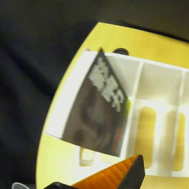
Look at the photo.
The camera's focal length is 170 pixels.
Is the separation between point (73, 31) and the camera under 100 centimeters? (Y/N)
Y
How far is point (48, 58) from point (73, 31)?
14.9 centimeters
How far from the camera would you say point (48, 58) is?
63.6 centimeters
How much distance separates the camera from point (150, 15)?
43.5 centimeters
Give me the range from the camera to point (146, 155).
39.2 centimeters
